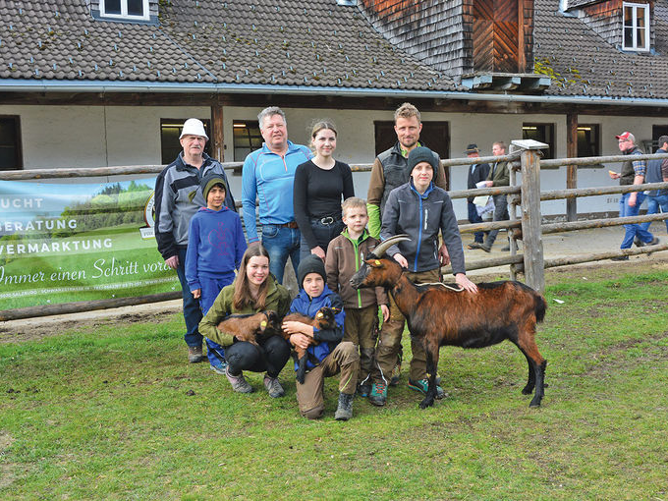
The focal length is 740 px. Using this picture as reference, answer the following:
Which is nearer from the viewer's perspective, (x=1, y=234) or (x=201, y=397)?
(x=201, y=397)

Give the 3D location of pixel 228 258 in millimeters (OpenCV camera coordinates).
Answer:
(-785, 62, 5534)

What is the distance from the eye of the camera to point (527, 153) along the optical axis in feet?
26.6

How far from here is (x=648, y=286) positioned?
8.80 metres

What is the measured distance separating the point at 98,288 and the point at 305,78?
7.49 metres

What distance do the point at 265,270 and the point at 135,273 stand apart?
226 centimetres

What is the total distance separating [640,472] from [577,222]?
5751 millimetres

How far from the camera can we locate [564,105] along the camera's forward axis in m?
16.3

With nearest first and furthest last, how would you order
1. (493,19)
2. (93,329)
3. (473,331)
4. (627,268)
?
1. (473,331)
2. (93,329)
3. (627,268)
4. (493,19)

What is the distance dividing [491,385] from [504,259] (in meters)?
3.13

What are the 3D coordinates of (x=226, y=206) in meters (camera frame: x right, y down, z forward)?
(-0.81, -0.33, 5.61)

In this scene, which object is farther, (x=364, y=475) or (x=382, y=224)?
(x=382, y=224)

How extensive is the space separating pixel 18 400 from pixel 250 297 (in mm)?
1769

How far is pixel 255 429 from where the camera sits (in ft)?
14.7

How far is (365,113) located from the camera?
15653 mm

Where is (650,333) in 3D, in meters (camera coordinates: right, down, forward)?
(2.85, 0.75, 6.60)

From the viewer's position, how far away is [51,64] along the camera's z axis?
11552 millimetres

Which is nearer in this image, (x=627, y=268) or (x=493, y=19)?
(x=627, y=268)

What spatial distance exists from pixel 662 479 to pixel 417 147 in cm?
252

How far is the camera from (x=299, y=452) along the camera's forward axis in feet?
13.4

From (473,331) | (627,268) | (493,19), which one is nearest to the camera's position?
(473,331)

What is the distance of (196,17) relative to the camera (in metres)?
14.7

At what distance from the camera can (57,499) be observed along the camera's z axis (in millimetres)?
3577
